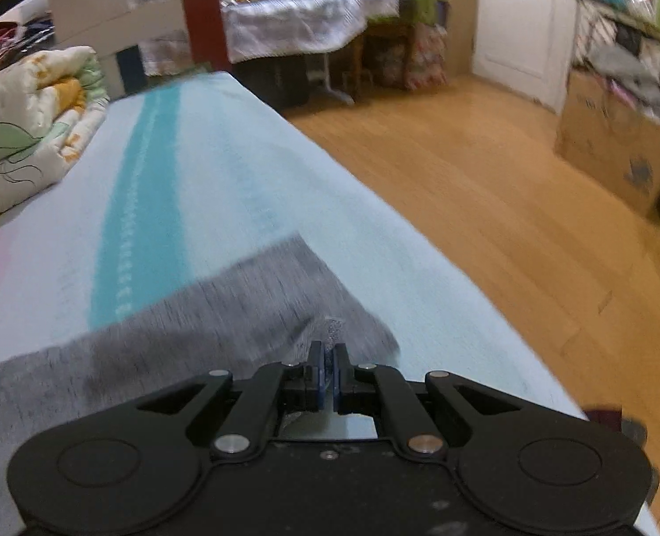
Query: The bed at (216, 165) is how far from the camera? Reply in plain English.
Result: The bed at (216, 165) lies at roughly 408 mm from the camera.
Query: Estimate how far from the lens the covered table at (287, 18) is. Reply in plain English.
Result: From the lens, the covered table at (287, 18) is about 1132 mm away.
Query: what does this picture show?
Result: a black gripper is pinching a grey cloth on a bed with a light blue and white cover, in a room with a wooden floor.
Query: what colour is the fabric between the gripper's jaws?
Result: it's grey.
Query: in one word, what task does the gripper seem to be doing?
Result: folding
